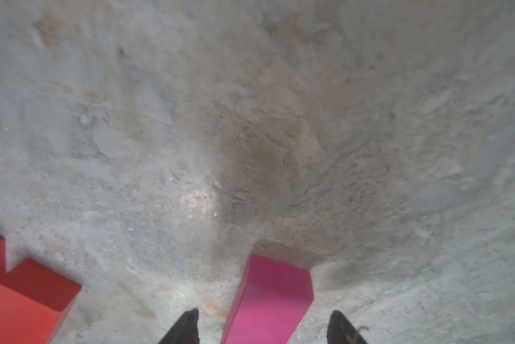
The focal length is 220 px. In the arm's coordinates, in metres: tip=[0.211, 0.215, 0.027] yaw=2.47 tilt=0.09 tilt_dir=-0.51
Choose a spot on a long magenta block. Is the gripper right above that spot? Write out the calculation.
Long magenta block: pixel (265, 312)
Spot straight below the gripper: (264, 313)
Error right in the image ~ 0.000 m
Error up in the image ~ 0.001 m
Image right, in the arm's axes = (cos(yaw), sin(yaw)) = (cos(2.47), sin(2.47)) = (-0.783, 0.622)
Image up, in the arm's axes = (-sin(yaw), cos(yaw)) = (-0.622, -0.783)
Move = error right * image right + error up * image up = 0.000 * (-0.783, 0.622) + 0.001 * (-0.622, -0.783) = (-0.001, -0.001) m
New position = tip + move = (0.211, 0.215) + (-0.001, -0.001) = (0.210, 0.214) m
Distance to move = sqrt((-0.001)**2 + (-0.001)**2) = 0.001 m
Lined up (within 0.02 m)? 0.001 < 0.02, so yes
